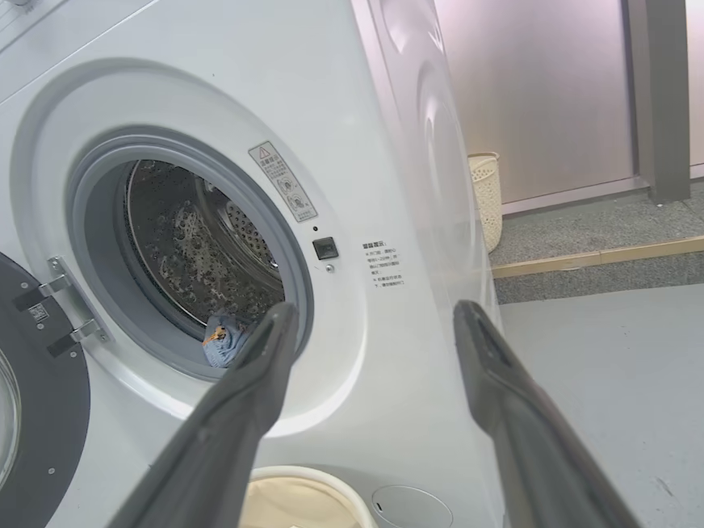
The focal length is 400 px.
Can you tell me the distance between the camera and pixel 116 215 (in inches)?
22.06

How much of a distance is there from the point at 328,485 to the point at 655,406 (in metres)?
0.590

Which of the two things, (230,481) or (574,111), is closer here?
(230,481)

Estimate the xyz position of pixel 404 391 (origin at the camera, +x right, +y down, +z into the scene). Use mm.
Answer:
(58, 142, 442)

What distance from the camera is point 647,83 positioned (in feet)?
3.204

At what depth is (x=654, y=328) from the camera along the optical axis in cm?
82.5

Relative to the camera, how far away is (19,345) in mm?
513

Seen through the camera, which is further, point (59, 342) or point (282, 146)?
point (59, 342)

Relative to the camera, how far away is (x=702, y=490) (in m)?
0.523

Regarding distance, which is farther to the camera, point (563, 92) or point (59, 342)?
point (563, 92)

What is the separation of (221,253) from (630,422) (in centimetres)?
84.8

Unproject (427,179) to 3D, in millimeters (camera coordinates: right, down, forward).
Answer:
(80, -89, 417)

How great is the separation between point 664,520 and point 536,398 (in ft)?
2.206

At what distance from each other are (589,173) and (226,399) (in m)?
1.415

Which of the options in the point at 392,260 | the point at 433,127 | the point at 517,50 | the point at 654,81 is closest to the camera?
the point at 392,260

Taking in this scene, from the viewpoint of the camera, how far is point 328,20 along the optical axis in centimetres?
29.8

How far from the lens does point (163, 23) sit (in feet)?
1.122

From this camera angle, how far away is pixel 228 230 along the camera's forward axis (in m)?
0.899

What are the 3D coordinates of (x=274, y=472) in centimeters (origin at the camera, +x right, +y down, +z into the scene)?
(-10.3, 27.6, 53.5)

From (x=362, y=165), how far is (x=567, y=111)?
1.110 m

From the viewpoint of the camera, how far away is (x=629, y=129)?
1.123 m

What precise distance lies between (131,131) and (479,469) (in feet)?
1.784

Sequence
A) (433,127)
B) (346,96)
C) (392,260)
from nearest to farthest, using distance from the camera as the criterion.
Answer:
(346,96) < (392,260) < (433,127)
